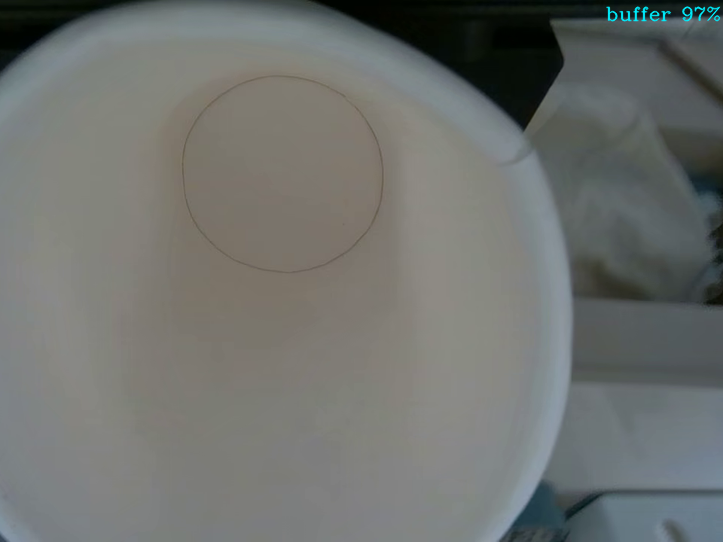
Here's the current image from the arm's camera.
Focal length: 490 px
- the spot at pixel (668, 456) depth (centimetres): 55.9
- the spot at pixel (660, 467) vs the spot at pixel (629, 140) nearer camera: spot at pixel (660, 467)
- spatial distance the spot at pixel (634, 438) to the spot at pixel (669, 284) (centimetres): 39.3
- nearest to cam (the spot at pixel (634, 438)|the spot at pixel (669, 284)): spot at pixel (634, 438)
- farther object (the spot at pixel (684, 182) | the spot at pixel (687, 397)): spot at pixel (684, 182)
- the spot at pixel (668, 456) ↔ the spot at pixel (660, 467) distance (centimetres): 3.1
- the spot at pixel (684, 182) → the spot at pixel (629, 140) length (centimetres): 10.8
